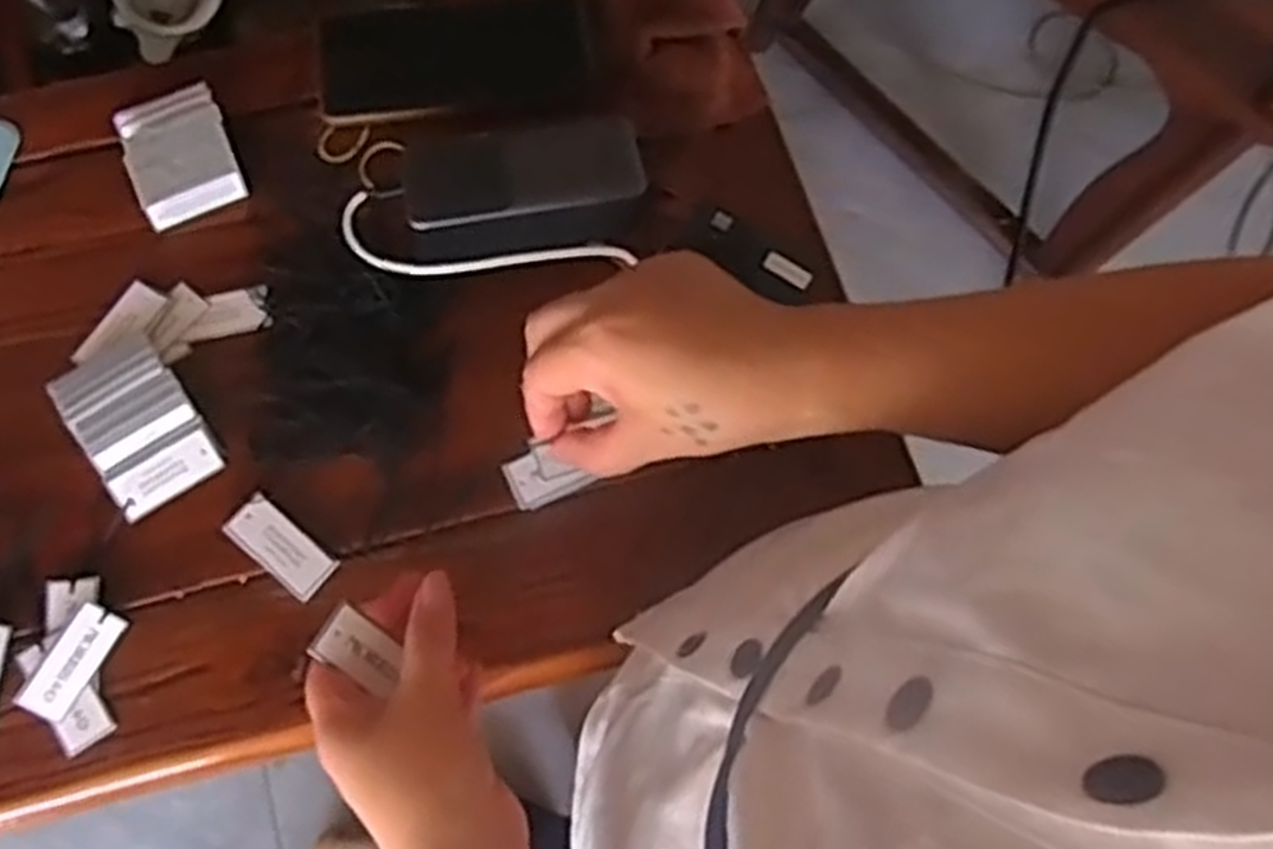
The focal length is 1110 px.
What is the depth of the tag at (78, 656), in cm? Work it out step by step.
Opposite edges: (104, 608), (36, 717)
Physical size: about 6.6 cm
Size in pixels = sqrt((104 - 36)^2 + (717 - 608)^2) = 128 px
Depth = focal length * physical size / size in pixels = 1110 * 6.6 / 128 = 57.2 cm
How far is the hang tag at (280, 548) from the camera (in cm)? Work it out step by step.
Opposite edges: (237, 509), (324, 587)
Physical size: about 6.2 cm
Size in pixels = sqrt((324 - 237)^2 + (587 - 509)^2) = 117 px
Depth = focal length * physical size / size in pixels = 1110 * 6.2 / 117 = 58.8 cm
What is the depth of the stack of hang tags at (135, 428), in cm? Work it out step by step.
Opposite edges: (91, 357), (178, 498)
Physical size: about 9.1 cm
Size in pixels = sqrt((178 - 91)^2 + (498 - 357)^2) = 166 px
Depth = focal length * physical size / size in pixels = 1110 * 9.1 / 166 = 60.8 cm
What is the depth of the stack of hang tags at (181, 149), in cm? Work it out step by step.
Opposite edges: (157, 97), (201, 217)
Physical size: about 7.6 cm
Size in pixels = sqrt((201 - 157)^2 + (217 - 97)^2) = 128 px
Depth = focal length * physical size / size in pixels = 1110 * 7.6 / 128 = 65.9 cm
